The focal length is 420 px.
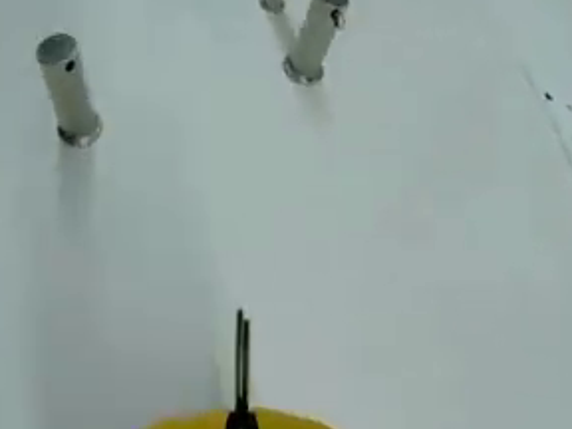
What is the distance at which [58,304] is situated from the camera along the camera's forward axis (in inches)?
6.82

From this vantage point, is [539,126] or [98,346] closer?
[98,346]

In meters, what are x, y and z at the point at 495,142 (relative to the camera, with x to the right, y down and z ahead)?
(0.161, -0.055, 0.291)

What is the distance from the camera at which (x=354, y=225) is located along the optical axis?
23.0cm

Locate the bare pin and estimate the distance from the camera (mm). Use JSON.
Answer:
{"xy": [64, 86], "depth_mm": 166}

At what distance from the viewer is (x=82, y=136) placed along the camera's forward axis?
20.3 centimetres

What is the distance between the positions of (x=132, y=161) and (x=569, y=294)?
0.31 m

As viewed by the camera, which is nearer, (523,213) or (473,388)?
(473,388)

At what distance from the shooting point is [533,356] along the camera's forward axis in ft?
0.76

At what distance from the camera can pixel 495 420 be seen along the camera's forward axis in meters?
0.21

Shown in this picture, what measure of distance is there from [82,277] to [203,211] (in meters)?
0.07

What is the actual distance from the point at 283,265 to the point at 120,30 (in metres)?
0.18

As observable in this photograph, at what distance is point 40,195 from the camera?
0.624 ft

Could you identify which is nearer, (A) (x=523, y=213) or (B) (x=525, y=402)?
(B) (x=525, y=402)

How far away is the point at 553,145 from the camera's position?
314 mm

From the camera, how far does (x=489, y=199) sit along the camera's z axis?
0.872ft

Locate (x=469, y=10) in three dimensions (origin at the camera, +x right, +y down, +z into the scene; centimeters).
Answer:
(19.0, -20.2, 36.1)

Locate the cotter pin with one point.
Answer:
[241, 354]

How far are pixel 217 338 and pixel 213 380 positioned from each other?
0.02 m
